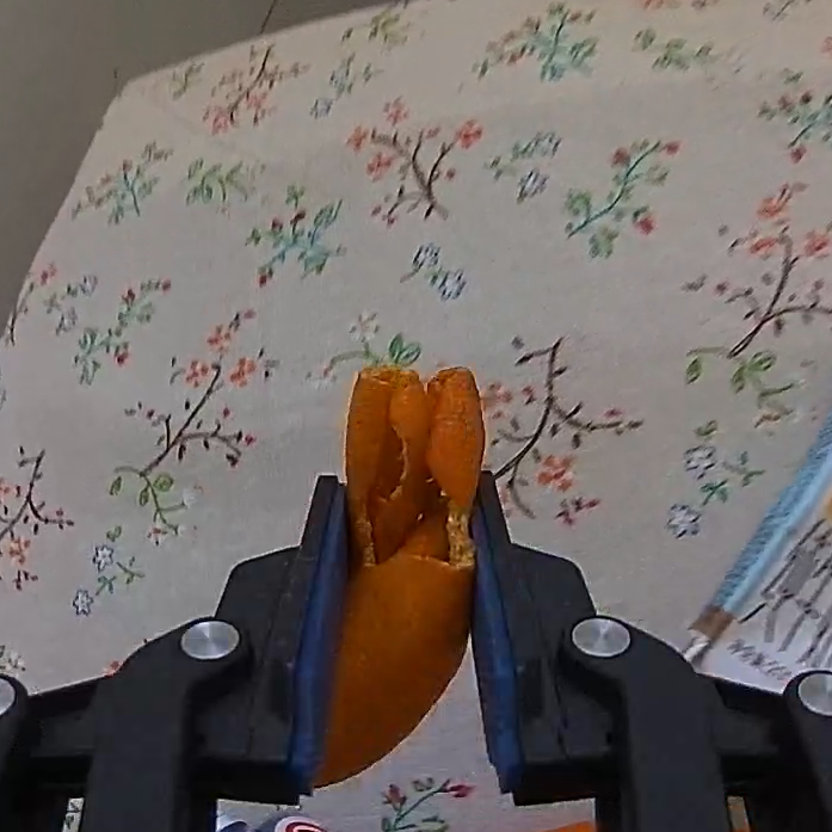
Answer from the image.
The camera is 20.7 centimeters above the work surface.
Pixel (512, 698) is 12.7 centimeters above the work surface.
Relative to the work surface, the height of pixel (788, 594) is 2.6 centimeters.
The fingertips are 8.0 centimeters off the work surface.
